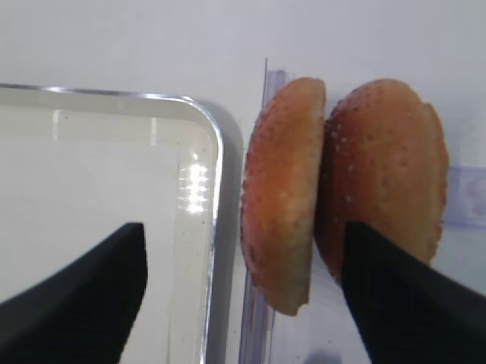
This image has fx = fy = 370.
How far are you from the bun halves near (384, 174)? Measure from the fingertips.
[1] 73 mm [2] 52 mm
2
